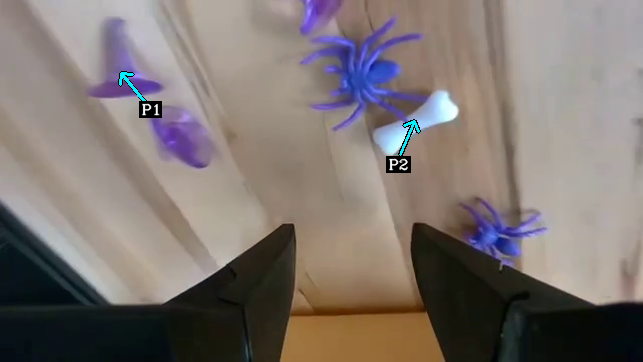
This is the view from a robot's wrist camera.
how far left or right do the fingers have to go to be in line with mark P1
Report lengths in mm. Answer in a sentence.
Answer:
Taken left-right from the claw, mark P1 is located 78 mm left.
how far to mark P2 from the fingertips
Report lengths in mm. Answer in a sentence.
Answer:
The distance from the fingertips to mark P2 is 41 mm.
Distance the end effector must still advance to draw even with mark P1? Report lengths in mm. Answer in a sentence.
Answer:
The approach depth from the fingertips to mark P1 is about 15 mm.
